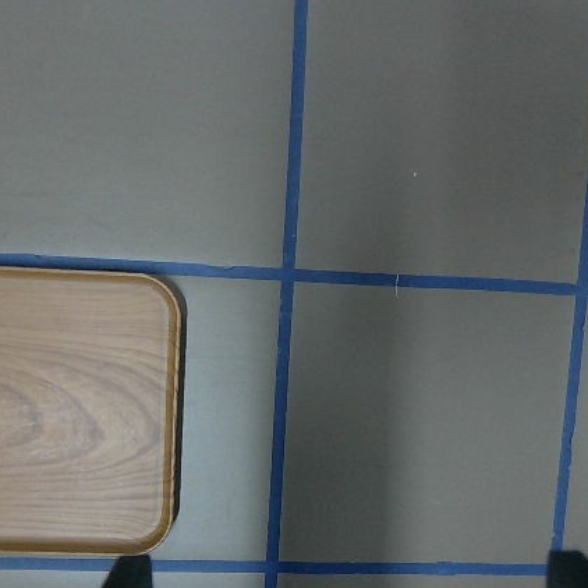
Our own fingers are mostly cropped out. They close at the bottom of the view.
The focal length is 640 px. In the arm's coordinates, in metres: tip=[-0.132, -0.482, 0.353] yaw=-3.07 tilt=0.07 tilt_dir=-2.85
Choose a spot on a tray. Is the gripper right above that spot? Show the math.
Tray: pixel (14, 393)
Spot straight below the gripper: (278, 368)
Gap right in the image ≈ -0.205 m
Gap up in the image ≈ -0.013 m
Image right, in the arm's axes = (cos(yaw), sin(yaw)) = (cos(-3.07), sin(-3.07)) = (-0.997, -0.072)
Image up, in the arm's axes = (-sin(yaw), cos(yaw)) = (0.072, -0.997)
Move = gap right × image right + gap up × image up = -0.205 × (-0.997, -0.072) + (-0.013) × (0.072, -0.997) = (0.203, 0.028) m
New position = tip + move = (-0.132, -0.482) + (0.203, 0.028) = (0.071, -0.454) m
Length of the move = √(0.203² + 0.028²) = 0.205 m
Lined up (within 0.02 m)? 0.205 ≥ 0.02, so no
